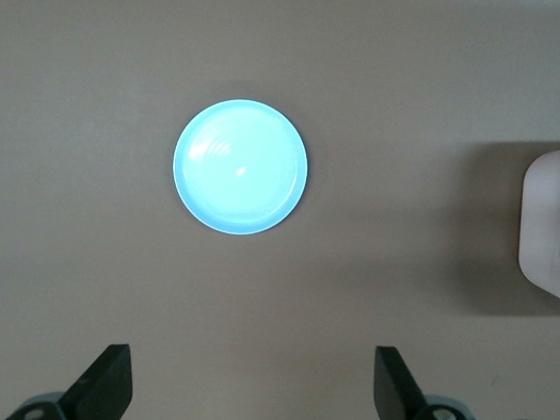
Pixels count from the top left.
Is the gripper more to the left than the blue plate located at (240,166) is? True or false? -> false
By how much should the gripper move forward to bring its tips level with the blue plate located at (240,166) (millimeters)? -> Roughly 427 mm.
